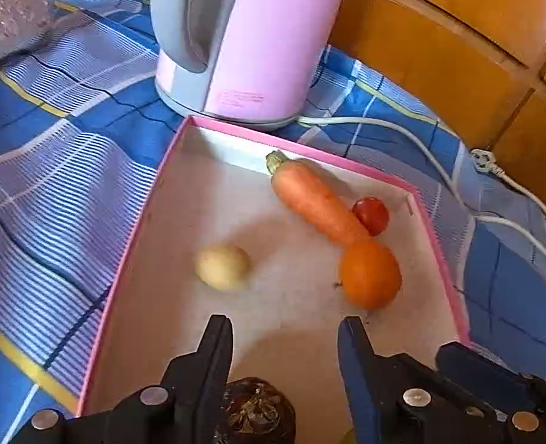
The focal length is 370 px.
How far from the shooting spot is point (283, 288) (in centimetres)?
20.9

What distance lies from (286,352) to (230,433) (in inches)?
2.53

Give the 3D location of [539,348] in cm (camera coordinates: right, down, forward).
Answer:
(24.4, 11.5, 26.0)

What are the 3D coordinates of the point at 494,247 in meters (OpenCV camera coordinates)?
(0.212, 0.024, 0.309)

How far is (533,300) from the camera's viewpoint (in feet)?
0.968

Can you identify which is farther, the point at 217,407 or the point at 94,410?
the point at 94,410

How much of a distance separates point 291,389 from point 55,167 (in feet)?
0.666

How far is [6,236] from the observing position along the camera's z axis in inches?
6.58

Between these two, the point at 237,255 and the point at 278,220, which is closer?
the point at 237,255

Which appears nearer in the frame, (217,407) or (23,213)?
(217,407)

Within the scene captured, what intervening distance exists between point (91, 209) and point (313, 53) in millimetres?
211

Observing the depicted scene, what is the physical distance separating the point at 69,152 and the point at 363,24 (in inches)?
14.71

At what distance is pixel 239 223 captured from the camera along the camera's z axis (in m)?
0.233

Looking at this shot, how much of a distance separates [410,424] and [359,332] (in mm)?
40

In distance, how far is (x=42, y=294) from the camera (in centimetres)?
15.4

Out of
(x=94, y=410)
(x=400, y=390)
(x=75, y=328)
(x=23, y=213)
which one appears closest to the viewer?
(x=400, y=390)

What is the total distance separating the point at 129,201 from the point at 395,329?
0.601ft

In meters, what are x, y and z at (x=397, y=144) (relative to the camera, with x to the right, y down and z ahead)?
(0.136, -0.085, 0.383)

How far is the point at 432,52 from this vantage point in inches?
15.90

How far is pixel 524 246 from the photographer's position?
1.186 ft

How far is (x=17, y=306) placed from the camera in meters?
0.145

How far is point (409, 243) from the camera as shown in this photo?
0.862ft

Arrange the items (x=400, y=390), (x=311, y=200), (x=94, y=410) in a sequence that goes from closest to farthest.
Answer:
(x=400, y=390) < (x=94, y=410) < (x=311, y=200)
